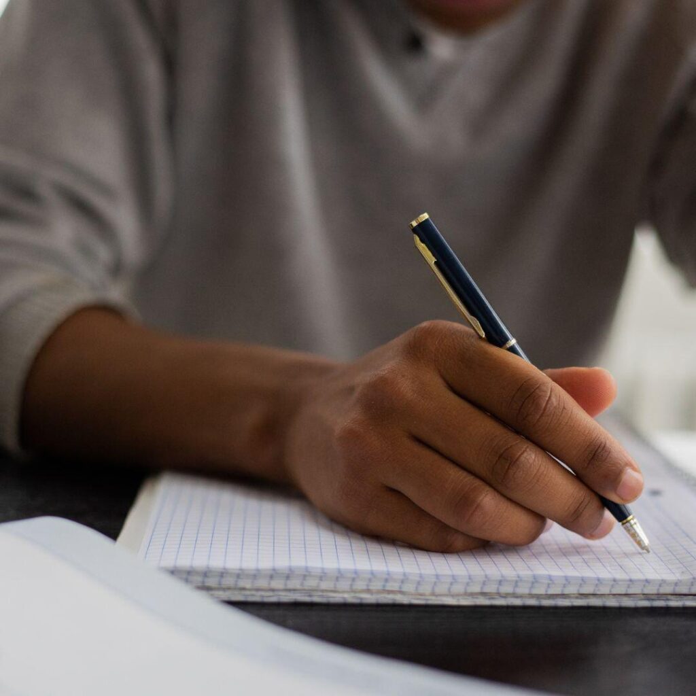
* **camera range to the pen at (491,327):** 38.7 cm
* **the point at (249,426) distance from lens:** 45.8 cm
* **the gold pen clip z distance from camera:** 39.0 cm
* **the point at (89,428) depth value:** 49.8 cm
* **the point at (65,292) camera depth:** 53.8 cm
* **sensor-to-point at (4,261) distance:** 54.8 cm
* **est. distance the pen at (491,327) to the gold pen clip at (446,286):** 1.9 cm
